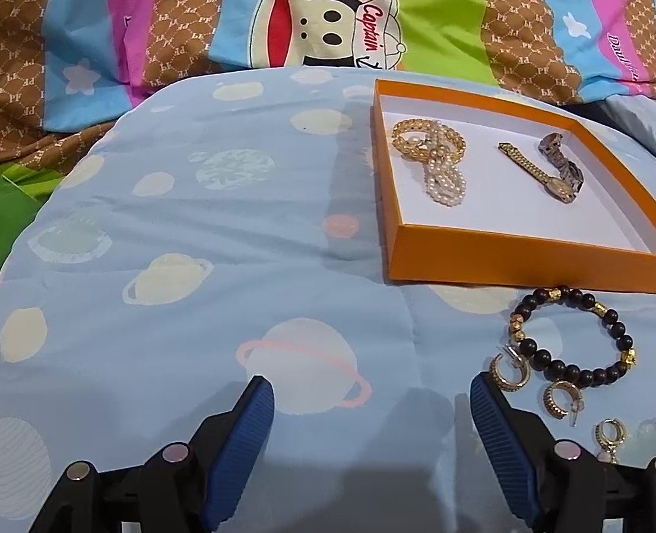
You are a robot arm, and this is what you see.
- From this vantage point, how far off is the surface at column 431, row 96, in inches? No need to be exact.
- about 11in
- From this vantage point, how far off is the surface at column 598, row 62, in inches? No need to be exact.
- about 17in
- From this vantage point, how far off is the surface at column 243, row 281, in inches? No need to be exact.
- about 6in
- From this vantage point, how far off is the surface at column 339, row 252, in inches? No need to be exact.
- about 7in
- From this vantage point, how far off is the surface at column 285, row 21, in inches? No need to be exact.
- about 16in
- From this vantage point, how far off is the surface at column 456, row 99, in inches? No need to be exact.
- about 11in
